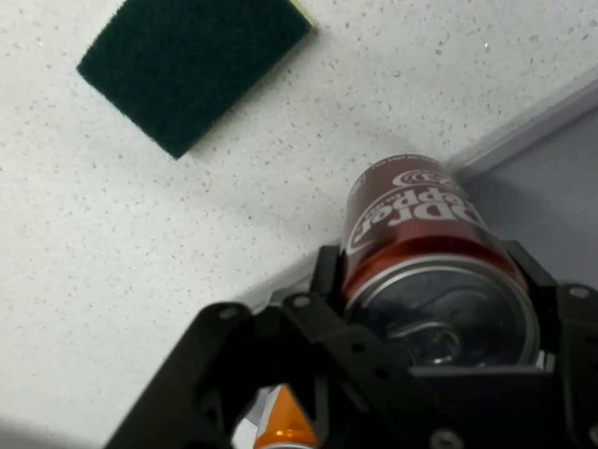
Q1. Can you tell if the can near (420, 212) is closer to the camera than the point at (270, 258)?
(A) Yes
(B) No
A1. A

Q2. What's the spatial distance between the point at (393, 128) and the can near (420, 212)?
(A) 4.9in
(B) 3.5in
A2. A

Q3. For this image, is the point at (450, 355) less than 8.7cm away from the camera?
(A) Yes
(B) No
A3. B

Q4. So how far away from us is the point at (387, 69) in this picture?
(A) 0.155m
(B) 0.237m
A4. B

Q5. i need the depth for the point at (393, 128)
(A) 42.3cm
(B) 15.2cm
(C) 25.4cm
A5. C

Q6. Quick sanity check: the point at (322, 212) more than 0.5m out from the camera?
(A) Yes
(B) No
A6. B

